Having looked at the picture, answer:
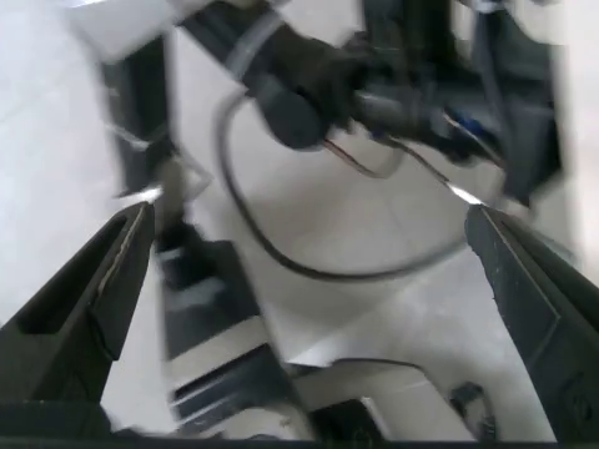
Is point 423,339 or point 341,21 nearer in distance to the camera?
point 341,21

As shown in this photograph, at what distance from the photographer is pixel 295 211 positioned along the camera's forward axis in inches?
32.52

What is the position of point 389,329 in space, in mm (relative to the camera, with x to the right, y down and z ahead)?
(206, 241, 948)

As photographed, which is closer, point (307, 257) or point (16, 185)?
point (16, 185)

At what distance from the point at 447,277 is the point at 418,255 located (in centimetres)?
8.1

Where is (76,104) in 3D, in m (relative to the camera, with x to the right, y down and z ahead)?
(-0.338, -0.183, 0.609)

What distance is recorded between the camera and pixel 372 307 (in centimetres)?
100.9

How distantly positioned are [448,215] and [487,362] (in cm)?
32.2

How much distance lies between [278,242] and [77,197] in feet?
1.259

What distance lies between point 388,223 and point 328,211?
0.496 feet

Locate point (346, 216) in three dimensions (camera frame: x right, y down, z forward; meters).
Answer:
(0.097, -0.017, 0.868)

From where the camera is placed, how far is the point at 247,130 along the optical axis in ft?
2.339

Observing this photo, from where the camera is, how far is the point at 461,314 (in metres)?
0.888

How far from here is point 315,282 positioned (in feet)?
3.089

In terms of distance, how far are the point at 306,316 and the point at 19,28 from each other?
2.536 feet

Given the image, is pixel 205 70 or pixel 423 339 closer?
pixel 205 70

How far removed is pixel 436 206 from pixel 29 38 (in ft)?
2.629

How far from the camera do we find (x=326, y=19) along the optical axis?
648 millimetres

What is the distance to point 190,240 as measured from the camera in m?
0.594

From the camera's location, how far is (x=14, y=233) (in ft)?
2.233

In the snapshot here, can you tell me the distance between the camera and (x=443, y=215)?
0.943 m
